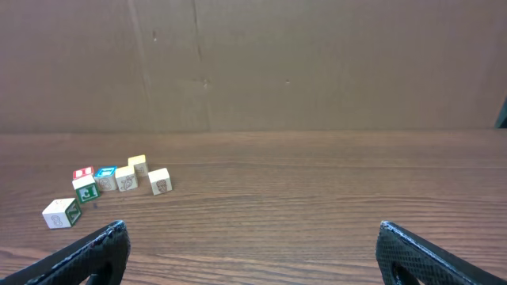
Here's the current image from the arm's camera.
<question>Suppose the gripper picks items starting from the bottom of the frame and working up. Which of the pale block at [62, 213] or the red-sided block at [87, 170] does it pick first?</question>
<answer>the pale block</answer>
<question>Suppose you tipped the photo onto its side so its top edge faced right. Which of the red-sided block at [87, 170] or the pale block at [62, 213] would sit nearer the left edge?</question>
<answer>the pale block</answer>
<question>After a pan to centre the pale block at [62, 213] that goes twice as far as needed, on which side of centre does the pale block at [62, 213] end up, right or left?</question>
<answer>right</answer>
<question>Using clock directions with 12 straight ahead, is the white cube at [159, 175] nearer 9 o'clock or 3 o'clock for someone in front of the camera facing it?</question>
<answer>3 o'clock</answer>
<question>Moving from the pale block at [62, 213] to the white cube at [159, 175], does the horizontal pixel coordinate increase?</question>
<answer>yes</answer>
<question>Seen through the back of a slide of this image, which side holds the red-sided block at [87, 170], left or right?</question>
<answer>right</answer>
